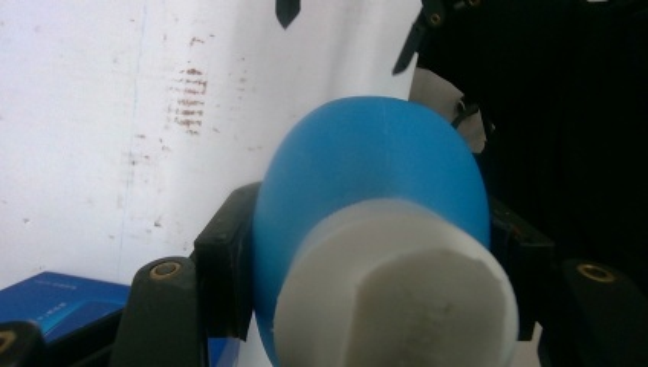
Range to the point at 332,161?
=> I'd say 7 centimeters.
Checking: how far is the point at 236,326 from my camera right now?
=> The point at 236,326 sits about 8 centimeters away.
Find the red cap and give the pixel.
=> There isn't a red cap in this view.
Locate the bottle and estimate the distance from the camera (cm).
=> 367,176, 7 centimeters
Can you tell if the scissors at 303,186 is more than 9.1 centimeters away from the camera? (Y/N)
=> The camera can't see the scissors from here.
